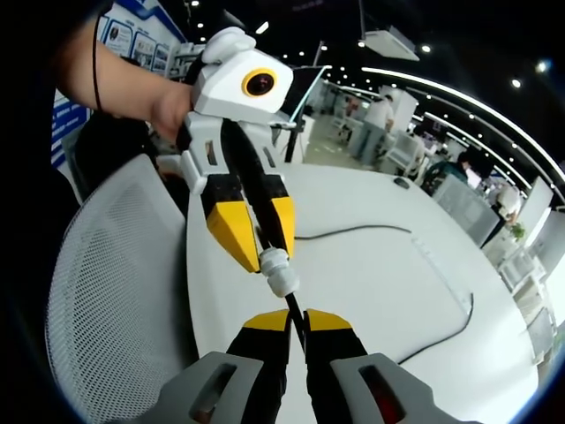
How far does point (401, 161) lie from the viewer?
248.5 cm

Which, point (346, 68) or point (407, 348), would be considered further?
point (346, 68)

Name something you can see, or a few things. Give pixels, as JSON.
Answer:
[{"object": "chair", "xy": [107, 292]}]

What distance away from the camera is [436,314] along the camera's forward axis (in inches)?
11.05

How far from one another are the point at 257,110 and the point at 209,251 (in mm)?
246

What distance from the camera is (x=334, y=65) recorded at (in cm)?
423.6

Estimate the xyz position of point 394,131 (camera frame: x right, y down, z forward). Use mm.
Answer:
(1946, -1666, 2850)

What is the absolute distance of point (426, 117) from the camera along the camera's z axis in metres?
2.399

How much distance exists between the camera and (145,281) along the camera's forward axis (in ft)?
0.618

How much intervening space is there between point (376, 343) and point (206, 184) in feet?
1.035

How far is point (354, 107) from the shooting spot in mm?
4379

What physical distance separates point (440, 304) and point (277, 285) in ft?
1.447

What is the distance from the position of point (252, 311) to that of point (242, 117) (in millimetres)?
240

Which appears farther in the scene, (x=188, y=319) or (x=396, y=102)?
(x=396, y=102)

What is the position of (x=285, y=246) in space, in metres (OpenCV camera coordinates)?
(-0.004, 0.018, 0.128)

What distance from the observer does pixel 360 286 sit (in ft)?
1.033

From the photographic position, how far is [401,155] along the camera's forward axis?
8.103ft

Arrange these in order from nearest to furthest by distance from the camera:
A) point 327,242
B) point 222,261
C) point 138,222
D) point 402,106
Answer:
1. point 138,222
2. point 222,261
3. point 327,242
4. point 402,106
